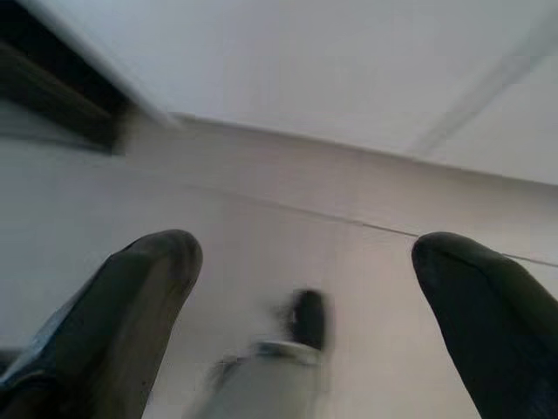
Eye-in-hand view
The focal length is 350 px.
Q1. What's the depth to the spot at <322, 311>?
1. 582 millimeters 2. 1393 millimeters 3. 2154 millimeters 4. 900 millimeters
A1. 1

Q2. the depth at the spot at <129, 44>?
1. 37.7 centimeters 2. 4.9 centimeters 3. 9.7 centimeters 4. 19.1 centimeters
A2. 1

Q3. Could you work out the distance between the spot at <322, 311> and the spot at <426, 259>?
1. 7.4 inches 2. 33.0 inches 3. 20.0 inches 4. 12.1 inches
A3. 3

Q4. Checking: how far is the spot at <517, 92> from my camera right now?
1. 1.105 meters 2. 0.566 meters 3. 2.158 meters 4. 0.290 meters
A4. 4

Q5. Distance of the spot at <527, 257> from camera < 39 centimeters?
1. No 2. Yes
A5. 1

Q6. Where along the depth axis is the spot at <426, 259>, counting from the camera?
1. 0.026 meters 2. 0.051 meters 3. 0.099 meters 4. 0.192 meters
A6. 3

